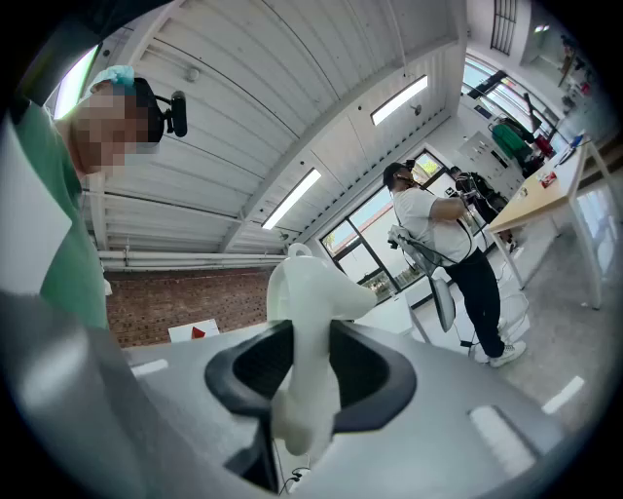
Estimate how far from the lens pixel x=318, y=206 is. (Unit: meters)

3.18

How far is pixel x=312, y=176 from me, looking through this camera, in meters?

1.84

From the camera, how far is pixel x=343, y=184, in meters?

2.94

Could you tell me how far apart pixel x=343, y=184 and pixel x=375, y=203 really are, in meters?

0.90

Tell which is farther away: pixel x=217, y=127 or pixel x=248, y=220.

pixel x=248, y=220

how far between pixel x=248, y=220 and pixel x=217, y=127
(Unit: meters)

1.33

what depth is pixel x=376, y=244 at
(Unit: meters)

3.19

